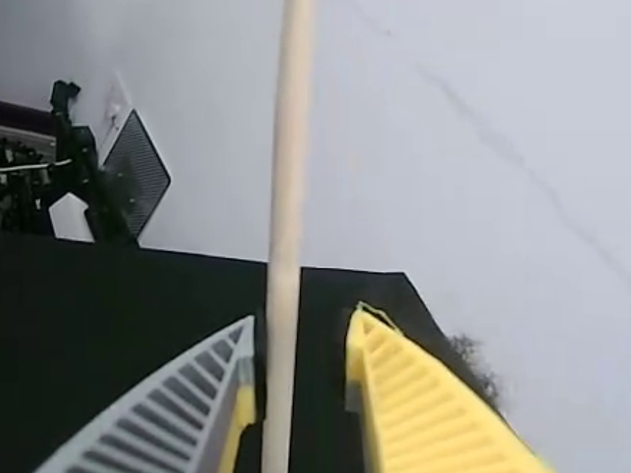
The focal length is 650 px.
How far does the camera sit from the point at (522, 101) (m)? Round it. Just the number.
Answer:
0.83
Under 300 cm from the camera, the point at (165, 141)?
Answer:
yes
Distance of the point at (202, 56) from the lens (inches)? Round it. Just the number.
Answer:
53
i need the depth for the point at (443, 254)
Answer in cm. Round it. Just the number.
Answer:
90
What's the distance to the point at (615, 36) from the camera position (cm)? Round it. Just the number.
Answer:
74
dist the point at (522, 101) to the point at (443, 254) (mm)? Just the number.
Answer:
227
